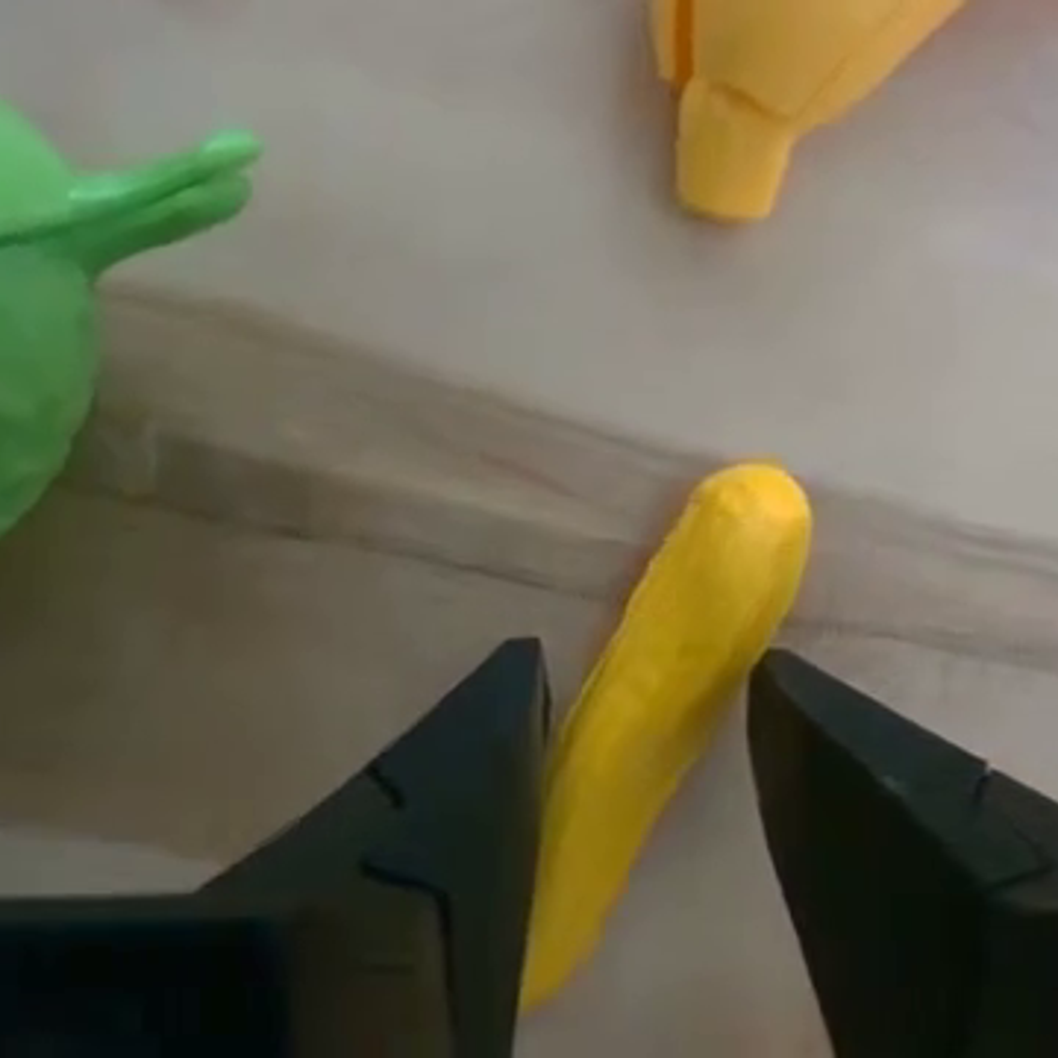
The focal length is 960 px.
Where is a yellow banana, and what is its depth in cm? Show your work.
Pixel: (709, 603)
Edges: (579, 696), (691, 760)
Size in pixels = √((691 − 579)² + (760 − 696)²) = 129 px
Physical size ≈ 1.4 cm
Distance from the camera = focal length × physical size / size in pixels = 960 × 1.4 / 129 = 10.4 cm
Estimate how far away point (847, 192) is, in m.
0.12
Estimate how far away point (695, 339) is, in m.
0.11
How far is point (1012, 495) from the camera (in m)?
0.12
